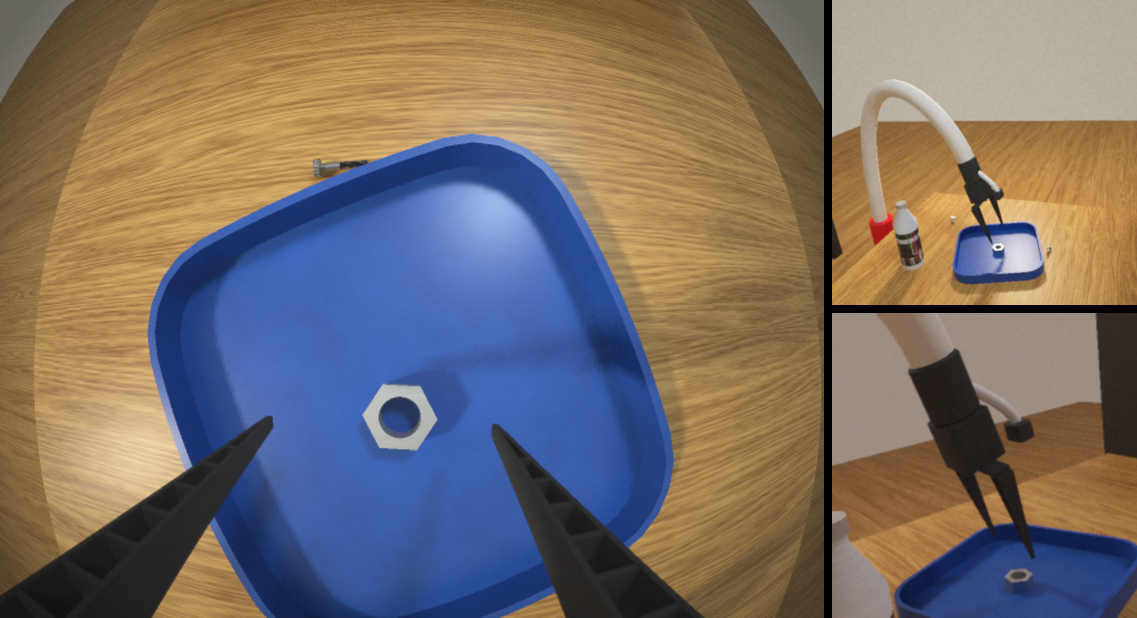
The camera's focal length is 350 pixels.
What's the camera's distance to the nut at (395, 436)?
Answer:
Approx. 17.1 cm.
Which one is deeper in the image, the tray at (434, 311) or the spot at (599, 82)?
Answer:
The spot at (599, 82).
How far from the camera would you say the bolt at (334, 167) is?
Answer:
Approx. 20.5 cm.
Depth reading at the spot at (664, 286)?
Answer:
Approx. 20.0 cm.
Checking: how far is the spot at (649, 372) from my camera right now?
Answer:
Approx. 16.2 cm.
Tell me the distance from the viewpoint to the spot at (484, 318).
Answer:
Approx. 19.3 cm.
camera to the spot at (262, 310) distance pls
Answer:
Approx. 19.4 cm.
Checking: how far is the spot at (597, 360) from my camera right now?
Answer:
Approx. 18.9 cm.
